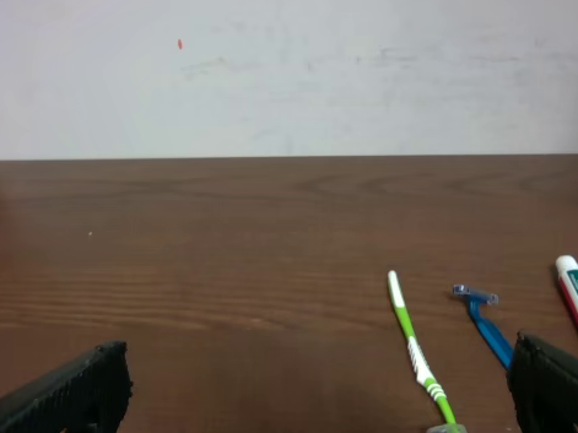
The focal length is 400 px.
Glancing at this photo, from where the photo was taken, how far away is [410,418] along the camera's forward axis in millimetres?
248

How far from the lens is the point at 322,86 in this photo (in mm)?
559

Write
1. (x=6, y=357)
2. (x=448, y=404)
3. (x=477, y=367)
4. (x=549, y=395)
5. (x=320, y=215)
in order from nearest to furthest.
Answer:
(x=549, y=395), (x=448, y=404), (x=477, y=367), (x=6, y=357), (x=320, y=215)

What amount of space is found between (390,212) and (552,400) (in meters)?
0.397

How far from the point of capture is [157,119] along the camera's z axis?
604 millimetres

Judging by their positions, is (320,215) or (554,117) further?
(554,117)

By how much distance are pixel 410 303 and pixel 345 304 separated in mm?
56

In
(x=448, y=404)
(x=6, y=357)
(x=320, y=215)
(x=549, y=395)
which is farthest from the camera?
(x=320, y=215)

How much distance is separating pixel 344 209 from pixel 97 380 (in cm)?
41.1

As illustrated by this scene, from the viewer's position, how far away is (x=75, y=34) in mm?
548

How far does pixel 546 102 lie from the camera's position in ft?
1.786

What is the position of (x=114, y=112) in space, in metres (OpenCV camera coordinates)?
(-0.257, -0.155, 0.604)

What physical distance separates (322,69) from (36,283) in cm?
42.2

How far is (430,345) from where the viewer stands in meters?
0.297

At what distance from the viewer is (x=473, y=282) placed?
353mm

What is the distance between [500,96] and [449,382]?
439 mm

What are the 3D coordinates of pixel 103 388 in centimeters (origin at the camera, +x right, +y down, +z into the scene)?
(-4.0, 3.7, 8.7)

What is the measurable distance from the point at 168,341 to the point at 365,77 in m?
0.421

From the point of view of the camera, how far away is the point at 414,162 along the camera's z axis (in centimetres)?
58.5

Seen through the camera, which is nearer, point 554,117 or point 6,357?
point 6,357

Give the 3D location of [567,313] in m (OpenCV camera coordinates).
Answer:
(0.230, 0.080, 0.314)

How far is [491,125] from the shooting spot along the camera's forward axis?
56.9 centimetres

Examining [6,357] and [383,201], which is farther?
[383,201]
